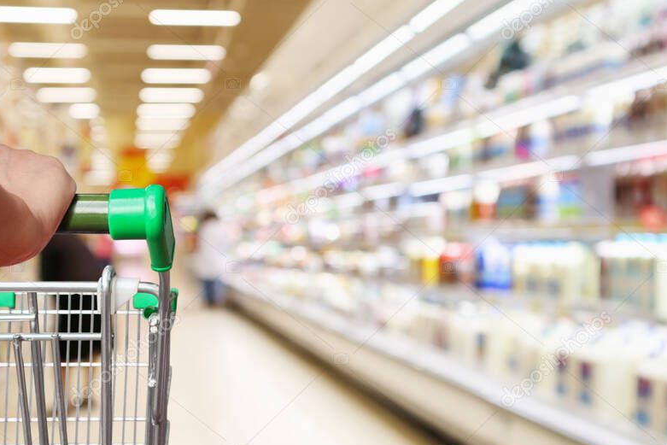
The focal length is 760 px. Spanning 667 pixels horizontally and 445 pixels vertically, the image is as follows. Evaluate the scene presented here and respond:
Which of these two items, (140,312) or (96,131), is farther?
(96,131)

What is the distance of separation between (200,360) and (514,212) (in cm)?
340

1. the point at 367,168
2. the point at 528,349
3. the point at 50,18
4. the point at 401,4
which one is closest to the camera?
the point at 528,349

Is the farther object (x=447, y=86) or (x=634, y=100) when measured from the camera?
(x=447, y=86)

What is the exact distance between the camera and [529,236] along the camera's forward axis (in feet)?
11.8

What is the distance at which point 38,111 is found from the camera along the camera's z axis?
9.12 m

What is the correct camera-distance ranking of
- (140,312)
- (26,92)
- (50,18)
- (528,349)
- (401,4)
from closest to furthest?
1. (140,312)
2. (528,349)
3. (401,4)
4. (50,18)
5. (26,92)

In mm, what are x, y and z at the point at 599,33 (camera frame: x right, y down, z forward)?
(1060, -754, 3099)

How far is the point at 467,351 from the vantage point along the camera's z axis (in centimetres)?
418

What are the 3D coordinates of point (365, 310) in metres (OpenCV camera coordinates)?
(0.23, 0.65, 5.61)

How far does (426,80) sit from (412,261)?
116cm

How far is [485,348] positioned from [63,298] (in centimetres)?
227

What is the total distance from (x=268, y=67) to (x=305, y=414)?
491cm

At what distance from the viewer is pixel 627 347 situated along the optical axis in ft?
9.79

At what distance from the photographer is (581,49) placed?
3.21m

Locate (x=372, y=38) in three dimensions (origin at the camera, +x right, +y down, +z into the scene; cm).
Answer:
(25, -120, 498)

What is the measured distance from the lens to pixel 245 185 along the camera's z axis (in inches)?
470

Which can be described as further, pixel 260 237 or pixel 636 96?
pixel 260 237

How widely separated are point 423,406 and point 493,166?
1.32 m

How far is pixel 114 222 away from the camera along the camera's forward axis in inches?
33.0

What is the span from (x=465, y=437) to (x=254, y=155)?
7.36m

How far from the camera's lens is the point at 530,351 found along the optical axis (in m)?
3.50

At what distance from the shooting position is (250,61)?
11552 mm
